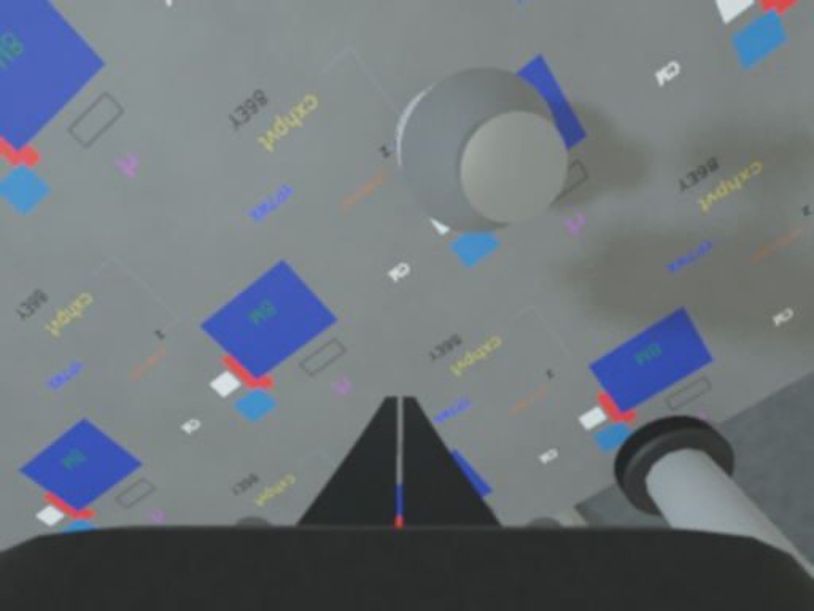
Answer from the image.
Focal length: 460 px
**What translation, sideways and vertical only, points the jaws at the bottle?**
2.5 centimetres right and 5.7 centimetres up should do it.

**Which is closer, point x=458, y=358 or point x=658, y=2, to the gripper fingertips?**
Point x=458, y=358 is closer.

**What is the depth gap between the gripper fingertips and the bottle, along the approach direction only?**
That'd be 4.1 centimetres.

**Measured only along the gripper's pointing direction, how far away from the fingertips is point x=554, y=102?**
21.2 centimetres.

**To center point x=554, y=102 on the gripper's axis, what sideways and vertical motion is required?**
9.2 centimetres right and 7.5 centimetres up should do it.

